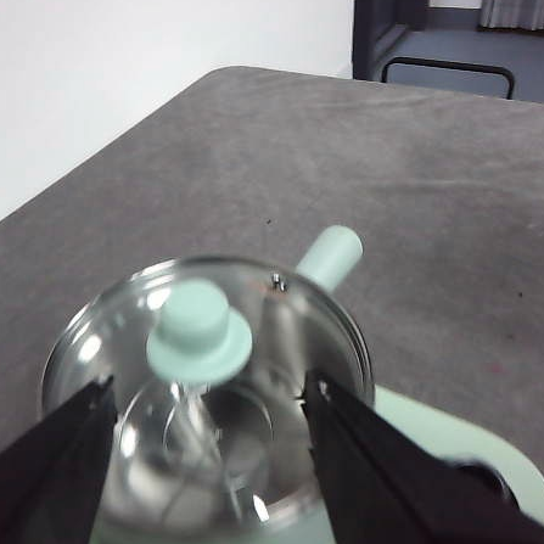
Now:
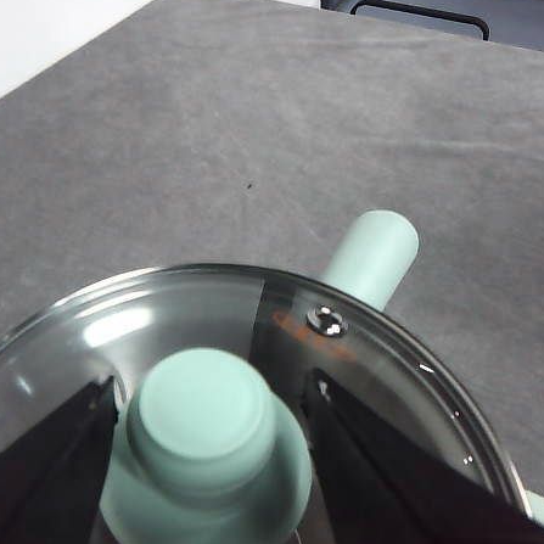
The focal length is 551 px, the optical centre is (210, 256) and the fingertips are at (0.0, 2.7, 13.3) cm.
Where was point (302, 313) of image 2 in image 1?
[265, 280]
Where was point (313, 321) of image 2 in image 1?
[270, 284]
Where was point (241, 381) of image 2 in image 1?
[214, 296]
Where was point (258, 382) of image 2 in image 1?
[223, 297]
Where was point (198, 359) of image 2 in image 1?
[196, 288]
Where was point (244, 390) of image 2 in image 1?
[215, 300]
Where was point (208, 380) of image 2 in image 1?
[199, 296]
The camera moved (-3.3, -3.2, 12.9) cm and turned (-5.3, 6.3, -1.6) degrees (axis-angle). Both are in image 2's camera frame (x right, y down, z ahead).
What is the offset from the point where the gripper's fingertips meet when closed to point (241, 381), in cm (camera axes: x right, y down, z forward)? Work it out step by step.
In image 1: (214, 296)
Lens distortion: small
Corrected for the turn = (214, 296) rotated by (5.3, -6.3, 1.6) degrees = (153, 244)
Parallax in y = 244 − 381 = -137 px
Pixels from centre = 244 − 256 = -12 px
Depth = (focal length × move down − pixels from centre × move ahead) ÷ parallax = (551 × (-3.2) − (-12) × 12.9) ÷ (-137) = (-1763.2 − (-154.8)) ÷ (-137) = -1608.4 ÷ (-137) = 11.7 cm
Right of the camera = (x − centre x) × depth ÷ focal length = (241 − 210) × 11.7 ÷ 551 = 0.7 cm
Down from the camera = (y − centre y) × depth ÷ focal length = (381 − 256) × 11.7 ÷ 551 = 2.7 cm
Offset = (right, down, depth) − fingertips = (0.7, 2.7, 11.7) − (0.0, 2.7, 13.3) = (0.7, 0.0, -1.6) cm
Between the fingers? yes
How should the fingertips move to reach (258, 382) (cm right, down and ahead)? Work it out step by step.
In image 1: (223, 297)
Lens distortion: small
Corrected for the turn = (223, 297) rotated by (5.3, -6.3, 1.6) degrees = (162, 245)
Parallax in y = 245 − 382 = -137 px
Pixels from centre = 245 − 256 = -11 px
Depth = (focal length × move down − pixels from centre × move ahead) ÷ parallax = (551 × (-3.2) − (-11) × 12.9) ÷ (-137) = (-1763.2 − (-141.9)) ÷ (-137) = -1621.3 ÷ (-137) = 11.8 cm
Right of the camera = (x − centre x) × depth ÷ focal length = (258 − 210) × 11.8 ÷ 551 = 1.0 cm
Down from the camera = (y − centre y) × depth ÷ focal length = (382 − 256) × 11.8 ÷ 551 = 2.7 cm
Offset = (right, down, depth) − fingertips = (1.0, 2.7, 11.8) − (0.0, 2.7, 13.3) = (1.0, 0.0, -1.5) cm
Between the fingers? yes
